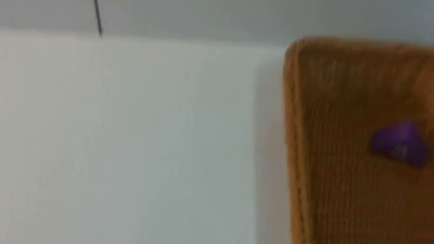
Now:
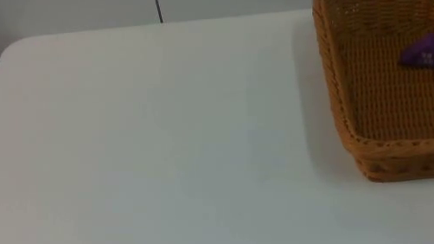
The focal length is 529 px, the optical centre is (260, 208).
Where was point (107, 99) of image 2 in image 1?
[23, 142]
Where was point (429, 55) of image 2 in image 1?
[404, 148]
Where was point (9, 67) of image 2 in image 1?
out of view
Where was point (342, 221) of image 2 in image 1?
out of view
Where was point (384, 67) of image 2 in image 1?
[353, 148]
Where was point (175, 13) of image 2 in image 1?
[120, 27]
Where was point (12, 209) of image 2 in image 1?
out of view
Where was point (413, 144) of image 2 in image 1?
out of view
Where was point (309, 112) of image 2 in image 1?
[264, 197]
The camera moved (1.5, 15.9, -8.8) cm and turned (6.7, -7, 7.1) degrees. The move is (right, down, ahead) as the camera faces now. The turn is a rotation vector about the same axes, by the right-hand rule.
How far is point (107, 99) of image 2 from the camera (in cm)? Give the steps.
Match in image 1: (23, 142)
Lens distortion: small
Corrected for the turn = (23, 142) rotated by (-6.7, 7, -7.1) degrees = (96, 230)
Parallax in y = 230 − 99 = 131 px
Pixels from centre = 230 − 208 = 22 px
Depth = (focal length × move down − pixels from centre × move ahead) / parallax = (529 × 15.9 − 22 × (-8.8)) / 131 = (8411.1 − (-193.6)) / 131 = 8604.7 / 131 = 65.7 cm
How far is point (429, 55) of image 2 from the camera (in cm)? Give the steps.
Match in image 1: (404, 148)
Lens distortion: small
Corrected for the turn = (404, 148) rotated by (-6.7, 7, -7.1) degrees = (469, 187)
Parallax in y = 187 − 55 = 132 px
Pixels from centre = 187 − 208 = -21 px
Depth = (focal length × move down − pixels from centre × move ahead) / parallax = (529 × 15.9 − (-21) × (-8.8)) / 132 = (8411.1 − 184.8) / 132 = 8226.3 / 132 = 62.3 cm
